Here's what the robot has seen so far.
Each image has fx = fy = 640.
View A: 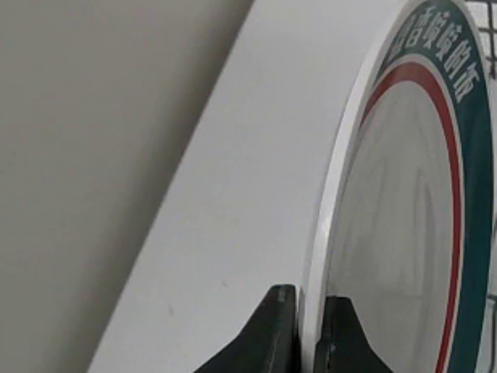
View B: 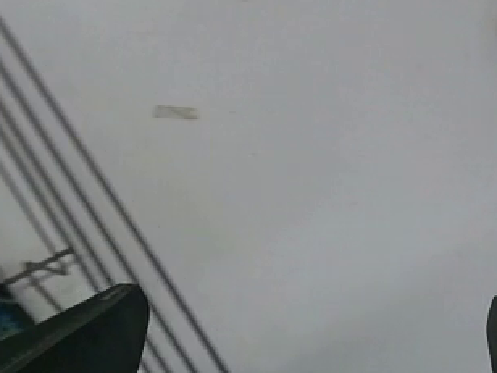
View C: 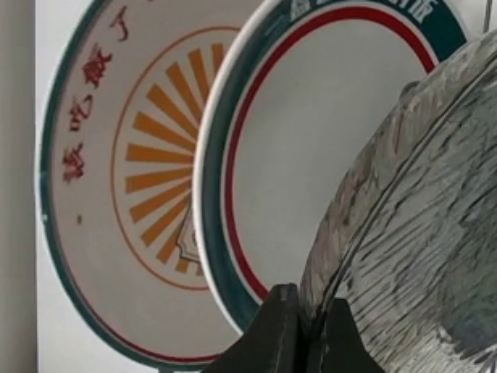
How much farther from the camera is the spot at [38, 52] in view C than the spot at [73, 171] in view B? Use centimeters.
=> 7.5 cm
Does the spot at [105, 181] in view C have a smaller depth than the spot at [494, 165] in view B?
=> Yes
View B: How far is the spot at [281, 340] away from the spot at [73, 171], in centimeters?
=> ~17.4 cm
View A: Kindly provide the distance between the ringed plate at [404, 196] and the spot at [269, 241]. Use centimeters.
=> ~31.3 cm
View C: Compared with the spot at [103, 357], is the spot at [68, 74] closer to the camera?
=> Yes
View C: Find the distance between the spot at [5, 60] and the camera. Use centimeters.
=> ~51.7 cm
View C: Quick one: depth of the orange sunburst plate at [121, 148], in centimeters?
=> ~26.6 cm
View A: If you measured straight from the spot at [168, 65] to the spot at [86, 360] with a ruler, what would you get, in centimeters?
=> ~25.8 cm
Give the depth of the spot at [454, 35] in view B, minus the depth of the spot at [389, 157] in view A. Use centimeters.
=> 34.9 cm
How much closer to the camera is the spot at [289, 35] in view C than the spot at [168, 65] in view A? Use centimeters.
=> 32.7 cm
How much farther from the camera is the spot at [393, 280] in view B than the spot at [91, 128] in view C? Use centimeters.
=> 19.1 cm
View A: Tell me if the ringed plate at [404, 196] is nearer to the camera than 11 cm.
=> No
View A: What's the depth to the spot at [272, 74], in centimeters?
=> ~57.9 cm
